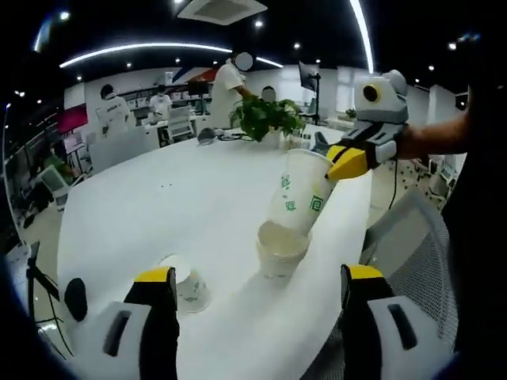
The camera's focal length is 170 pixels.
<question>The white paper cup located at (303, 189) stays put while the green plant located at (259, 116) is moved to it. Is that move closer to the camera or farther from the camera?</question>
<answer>closer</answer>
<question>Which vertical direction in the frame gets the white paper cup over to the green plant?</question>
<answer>up</answer>
